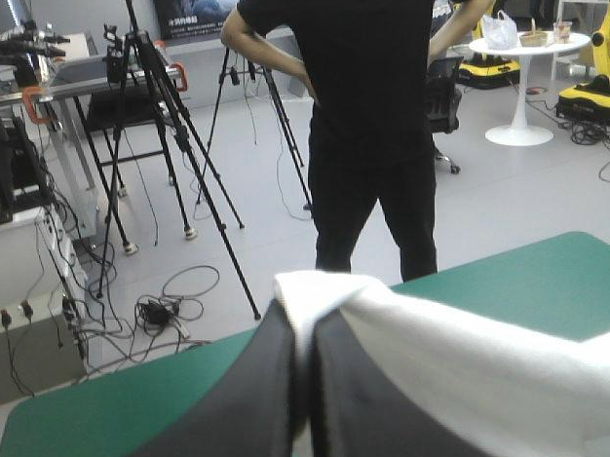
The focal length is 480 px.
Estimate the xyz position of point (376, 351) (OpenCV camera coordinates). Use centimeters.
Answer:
(1.9, 3.2, 12.7)

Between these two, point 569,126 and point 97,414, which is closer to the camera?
point 97,414

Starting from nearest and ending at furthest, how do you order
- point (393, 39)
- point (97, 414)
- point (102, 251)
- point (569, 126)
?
1. point (97, 414)
2. point (393, 39)
3. point (102, 251)
4. point (569, 126)

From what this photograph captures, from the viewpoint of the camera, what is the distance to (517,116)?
3.842m

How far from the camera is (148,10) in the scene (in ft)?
14.820

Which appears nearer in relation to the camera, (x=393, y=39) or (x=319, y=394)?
(x=319, y=394)

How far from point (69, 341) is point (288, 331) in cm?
210.4

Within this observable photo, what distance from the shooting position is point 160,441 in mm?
64

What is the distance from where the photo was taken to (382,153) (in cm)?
146.5

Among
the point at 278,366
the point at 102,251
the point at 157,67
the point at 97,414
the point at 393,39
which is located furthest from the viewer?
the point at 102,251

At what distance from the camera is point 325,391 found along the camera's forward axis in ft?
0.261

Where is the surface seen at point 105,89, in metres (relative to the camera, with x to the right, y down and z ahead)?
(-1.088, -0.764, 2.611)

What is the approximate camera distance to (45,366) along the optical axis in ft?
6.341

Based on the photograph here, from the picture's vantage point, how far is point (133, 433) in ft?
2.479

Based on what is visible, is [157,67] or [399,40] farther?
[157,67]

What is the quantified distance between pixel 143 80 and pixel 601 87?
3.618 m

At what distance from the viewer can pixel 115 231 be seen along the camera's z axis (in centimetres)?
313.8

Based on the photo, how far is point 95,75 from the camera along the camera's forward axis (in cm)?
278.4

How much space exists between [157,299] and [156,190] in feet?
4.765

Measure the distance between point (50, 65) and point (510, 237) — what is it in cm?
300.1

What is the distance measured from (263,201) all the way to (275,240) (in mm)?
549

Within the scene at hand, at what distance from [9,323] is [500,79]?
15.421 feet

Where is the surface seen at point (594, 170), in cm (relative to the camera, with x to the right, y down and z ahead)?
(189.1, -38.5, 317.5)
